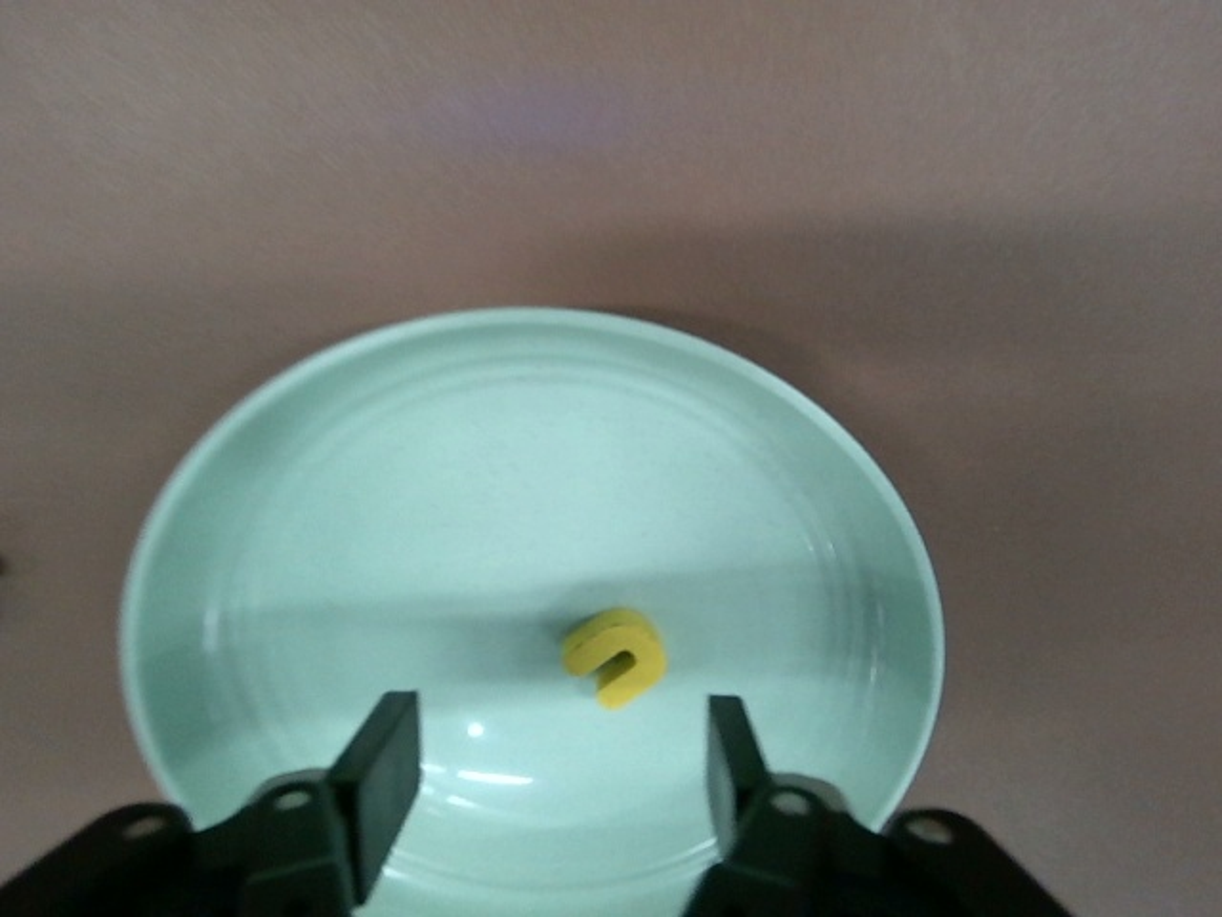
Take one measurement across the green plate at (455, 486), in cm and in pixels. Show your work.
Physical size ≈ 18.9 cm
Edges: (125, 612), (938, 612)
Size in the image = 938 - 125 = 813 px
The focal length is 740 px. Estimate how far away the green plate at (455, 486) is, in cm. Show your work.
Depth = focal length · physical size / size in the image = 740 · 18.9 / 813 = 17.2 cm
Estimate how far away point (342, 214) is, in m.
0.163
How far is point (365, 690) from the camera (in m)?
0.203
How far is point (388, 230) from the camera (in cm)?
16.5
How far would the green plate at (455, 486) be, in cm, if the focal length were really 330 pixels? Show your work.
Depth = focal length · physical size / size in the image = 330 · 18.9 / 813 = 7.7 cm
